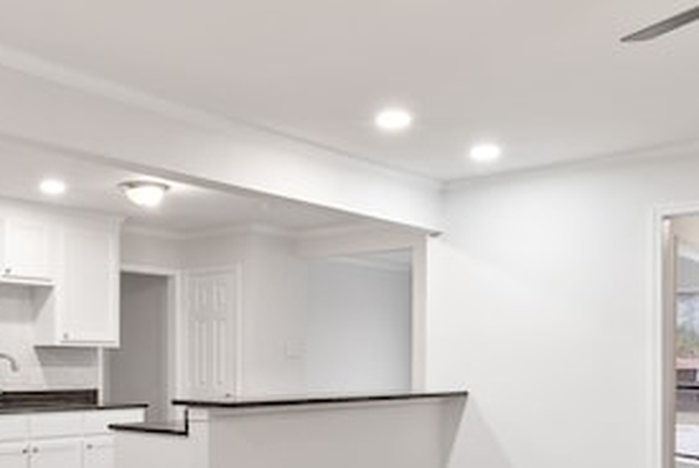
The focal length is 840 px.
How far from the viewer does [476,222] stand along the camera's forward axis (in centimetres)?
561

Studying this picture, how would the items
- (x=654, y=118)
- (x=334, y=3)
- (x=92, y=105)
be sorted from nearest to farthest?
(x=334, y=3) → (x=92, y=105) → (x=654, y=118)

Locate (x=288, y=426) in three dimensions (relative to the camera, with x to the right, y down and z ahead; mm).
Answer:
(-322, 1009, 4279)

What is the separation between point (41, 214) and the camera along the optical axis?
6140mm

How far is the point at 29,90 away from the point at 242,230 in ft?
13.1

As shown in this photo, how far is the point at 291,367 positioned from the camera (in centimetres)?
758

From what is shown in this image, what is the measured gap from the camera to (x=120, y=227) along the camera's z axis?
6.90m

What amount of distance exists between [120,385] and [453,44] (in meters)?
5.89

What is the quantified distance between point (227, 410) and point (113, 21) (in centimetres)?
180

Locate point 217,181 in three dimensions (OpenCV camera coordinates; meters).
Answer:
(-0.67, -0.25, 4.21)

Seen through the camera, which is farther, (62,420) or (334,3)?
(62,420)

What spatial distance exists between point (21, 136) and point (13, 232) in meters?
2.89

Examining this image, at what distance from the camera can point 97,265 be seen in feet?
21.3

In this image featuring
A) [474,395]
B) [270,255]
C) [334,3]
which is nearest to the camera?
[334,3]

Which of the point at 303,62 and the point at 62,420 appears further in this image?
the point at 62,420

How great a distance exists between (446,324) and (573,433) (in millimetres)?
1089

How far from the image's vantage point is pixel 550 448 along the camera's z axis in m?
5.10

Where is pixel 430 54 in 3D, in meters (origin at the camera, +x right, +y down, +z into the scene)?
(0.31, -0.69, 3.48)

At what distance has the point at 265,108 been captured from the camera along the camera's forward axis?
4.09m

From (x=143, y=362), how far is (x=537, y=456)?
14.2 ft

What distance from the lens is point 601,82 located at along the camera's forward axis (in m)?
3.85

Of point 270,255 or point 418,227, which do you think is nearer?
point 418,227

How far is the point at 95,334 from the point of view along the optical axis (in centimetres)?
644
